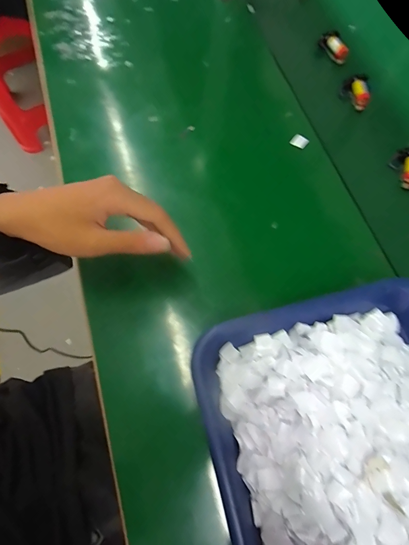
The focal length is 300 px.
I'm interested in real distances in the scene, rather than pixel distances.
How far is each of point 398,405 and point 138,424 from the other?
0.32 m

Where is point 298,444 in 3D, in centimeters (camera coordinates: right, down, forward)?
(8.3, 15.2, 26.6)

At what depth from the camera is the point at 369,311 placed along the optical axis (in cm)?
31.4

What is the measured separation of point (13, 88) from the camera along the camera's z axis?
1546 mm

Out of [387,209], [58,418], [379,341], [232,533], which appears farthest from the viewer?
[387,209]

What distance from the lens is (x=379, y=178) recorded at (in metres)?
0.41

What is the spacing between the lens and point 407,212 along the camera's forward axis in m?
0.39

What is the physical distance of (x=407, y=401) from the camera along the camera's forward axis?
27.7cm

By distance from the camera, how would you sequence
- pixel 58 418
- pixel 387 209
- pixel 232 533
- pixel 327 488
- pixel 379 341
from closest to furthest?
1. pixel 232 533
2. pixel 327 488
3. pixel 379 341
4. pixel 58 418
5. pixel 387 209

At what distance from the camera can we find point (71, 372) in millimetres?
426

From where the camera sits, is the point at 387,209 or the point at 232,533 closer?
the point at 232,533

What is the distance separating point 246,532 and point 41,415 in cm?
25.9

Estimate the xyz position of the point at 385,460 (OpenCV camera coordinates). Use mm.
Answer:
(158, 164, 262)

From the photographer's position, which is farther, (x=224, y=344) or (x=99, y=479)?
(x=99, y=479)

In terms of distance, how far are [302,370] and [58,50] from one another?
1.823ft

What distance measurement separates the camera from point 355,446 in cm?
26.9

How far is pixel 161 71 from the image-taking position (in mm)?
571

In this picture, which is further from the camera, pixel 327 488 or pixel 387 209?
pixel 387 209

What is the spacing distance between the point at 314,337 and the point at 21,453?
0.33 m

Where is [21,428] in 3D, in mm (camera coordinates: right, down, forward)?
(-209, 177, 343)

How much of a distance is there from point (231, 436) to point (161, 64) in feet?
2.03

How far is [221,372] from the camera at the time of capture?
0.941 feet

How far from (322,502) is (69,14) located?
0.75 metres
